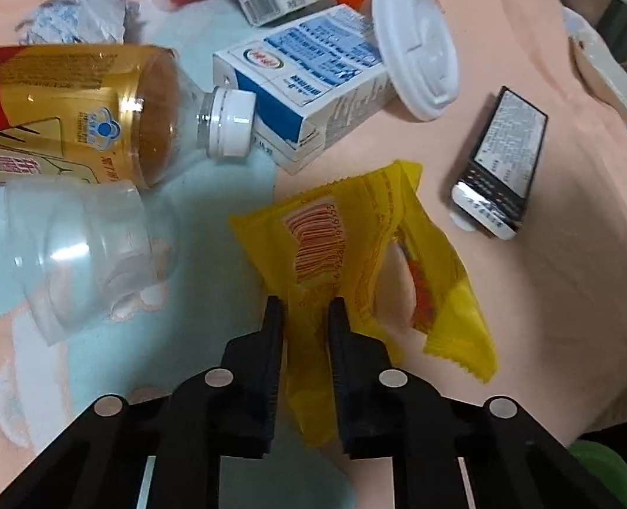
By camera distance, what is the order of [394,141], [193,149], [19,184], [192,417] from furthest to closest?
[394,141] → [193,149] → [19,184] → [192,417]

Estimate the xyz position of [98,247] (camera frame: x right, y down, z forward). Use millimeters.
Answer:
(-70, -1, 104)

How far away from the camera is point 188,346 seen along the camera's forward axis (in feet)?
0.45

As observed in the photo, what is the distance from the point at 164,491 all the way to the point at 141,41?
0.27 m

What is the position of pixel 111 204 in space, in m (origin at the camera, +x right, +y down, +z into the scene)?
(-0.071, -0.016, 0.112)

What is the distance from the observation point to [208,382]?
0.257ft

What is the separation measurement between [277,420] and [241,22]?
0.26m

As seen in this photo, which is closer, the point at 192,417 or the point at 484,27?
the point at 192,417

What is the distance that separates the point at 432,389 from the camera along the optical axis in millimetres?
76

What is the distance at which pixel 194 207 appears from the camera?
6.39 inches

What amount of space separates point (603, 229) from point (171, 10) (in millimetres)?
381

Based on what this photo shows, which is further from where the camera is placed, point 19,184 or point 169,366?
point 169,366

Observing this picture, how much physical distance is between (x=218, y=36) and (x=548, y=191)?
0.26m

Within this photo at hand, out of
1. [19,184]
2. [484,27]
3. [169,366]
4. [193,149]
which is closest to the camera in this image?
[19,184]

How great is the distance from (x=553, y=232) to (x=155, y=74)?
237 millimetres

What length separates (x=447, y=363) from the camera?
15.2cm

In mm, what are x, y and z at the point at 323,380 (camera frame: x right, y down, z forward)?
(4, 43, 119)

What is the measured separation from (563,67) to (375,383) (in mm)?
405

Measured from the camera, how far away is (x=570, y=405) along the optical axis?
0.494ft

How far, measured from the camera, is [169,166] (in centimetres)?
15.6

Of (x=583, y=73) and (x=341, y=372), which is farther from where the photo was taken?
(x=583, y=73)

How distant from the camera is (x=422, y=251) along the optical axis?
0.12m

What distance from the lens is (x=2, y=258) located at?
130 millimetres
